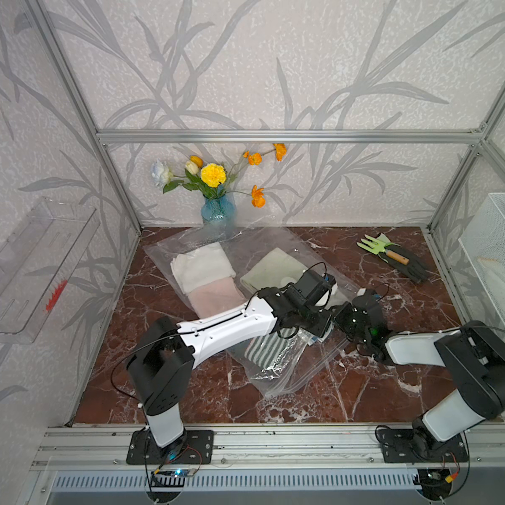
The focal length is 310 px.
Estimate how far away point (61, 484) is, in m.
0.707
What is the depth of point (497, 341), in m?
0.501
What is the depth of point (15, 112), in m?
0.690
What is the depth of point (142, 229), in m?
1.244
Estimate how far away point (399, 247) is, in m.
1.156
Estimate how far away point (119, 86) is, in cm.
86.4
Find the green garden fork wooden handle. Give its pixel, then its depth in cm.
(391, 254), 112.2 cm
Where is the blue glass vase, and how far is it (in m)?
(216, 213), 1.128 m
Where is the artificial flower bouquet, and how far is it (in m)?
(211, 179), 0.923 m
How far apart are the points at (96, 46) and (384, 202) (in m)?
1.023
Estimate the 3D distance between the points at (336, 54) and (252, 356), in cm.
83.8
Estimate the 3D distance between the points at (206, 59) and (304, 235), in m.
0.662
